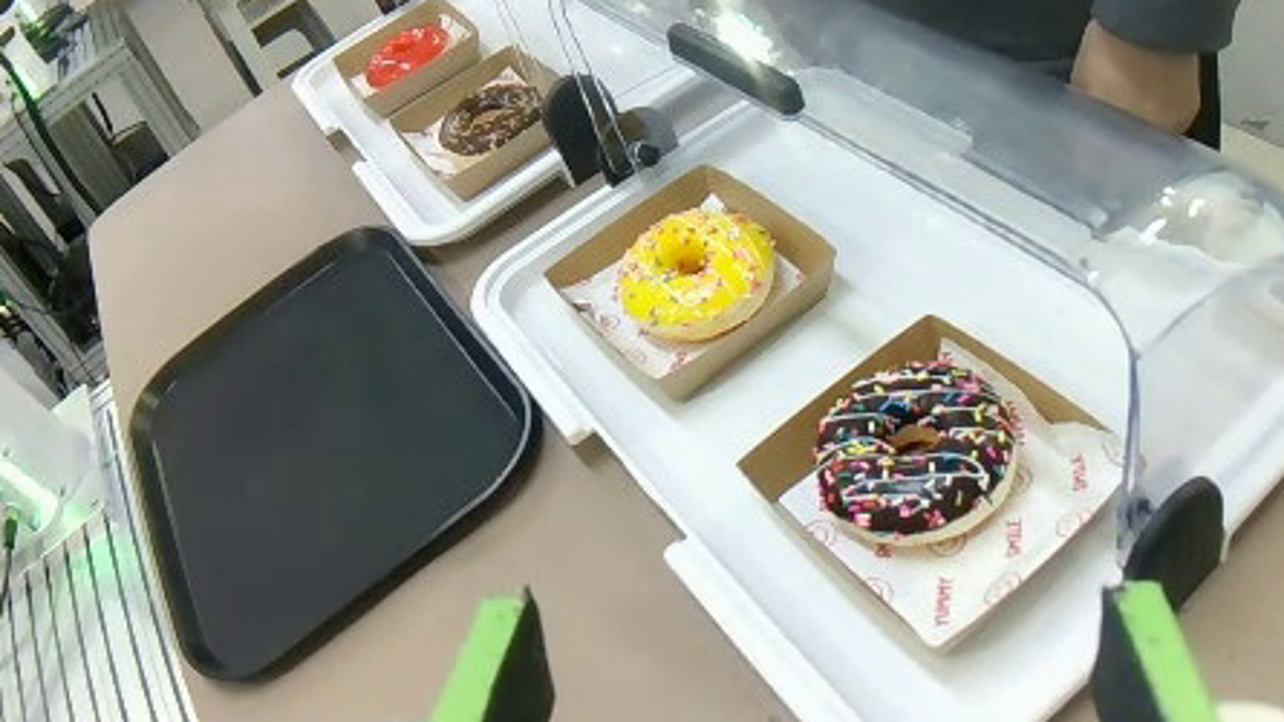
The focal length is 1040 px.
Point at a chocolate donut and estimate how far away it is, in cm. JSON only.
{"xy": [916, 454], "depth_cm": 45.5}
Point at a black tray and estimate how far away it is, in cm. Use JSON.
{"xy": [339, 425], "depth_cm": 63.6}
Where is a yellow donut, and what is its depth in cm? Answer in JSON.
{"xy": [699, 270], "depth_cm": 60.3}
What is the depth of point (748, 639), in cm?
42.7
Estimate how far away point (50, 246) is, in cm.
223.5
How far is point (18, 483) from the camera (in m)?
0.83
